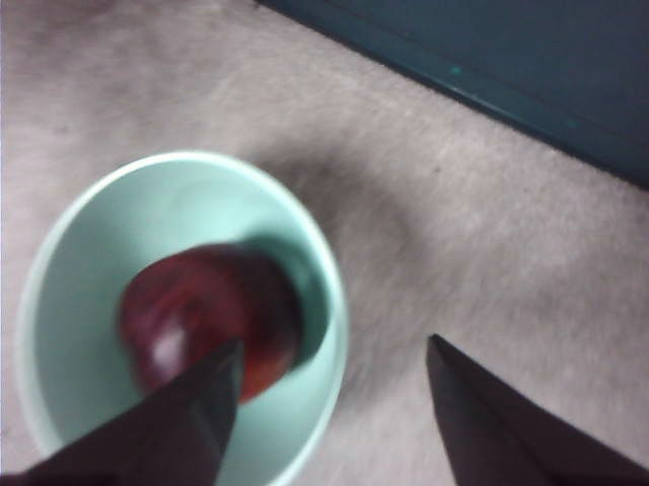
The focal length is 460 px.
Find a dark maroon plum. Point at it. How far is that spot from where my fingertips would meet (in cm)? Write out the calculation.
Where the fingertips would meet: at (336, 351), depth ~ 12.3 cm
Dark maroon plum: at (206, 296), depth ~ 15.0 cm
Ahead = object depth - fingertip depth = 15.0 - 12.3 = 2.7 cm
Right of the fingertips ~ -4.2 cm
Down from the fingertips ~ -1.2 cm
Total distance = sqrt(ahead**2 + right**2 + down**2) = sqrt(2.7**2 + (-4.2)**2 + (-1.2)**2) = 5.1 cm
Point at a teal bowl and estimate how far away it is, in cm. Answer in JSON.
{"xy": [163, 205], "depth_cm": 16.9}
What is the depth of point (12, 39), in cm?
26.0
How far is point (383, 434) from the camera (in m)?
0.182
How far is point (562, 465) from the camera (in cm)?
6.7
